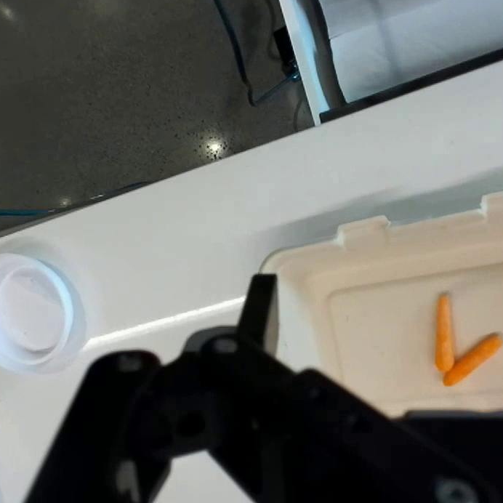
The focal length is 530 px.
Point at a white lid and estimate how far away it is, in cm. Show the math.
Position in the image: (19, 302)
Opposite edges: (19, 255), (19, 371)
Apparent span = 371 - 255 = 116 px
True span ~ 9.4 cm
Distance from the camera = focal length * true span / apparent span = 530 * 9.4 / 116 = 42.9 cm
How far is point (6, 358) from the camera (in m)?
0.430
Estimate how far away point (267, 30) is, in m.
1.284
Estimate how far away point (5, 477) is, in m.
0.457
